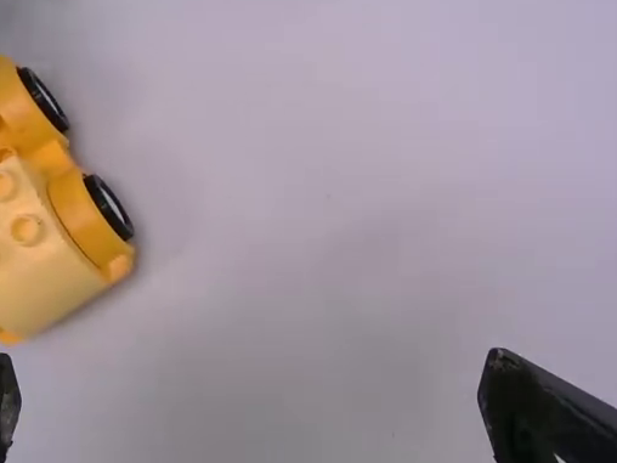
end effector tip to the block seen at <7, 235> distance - 3.5in
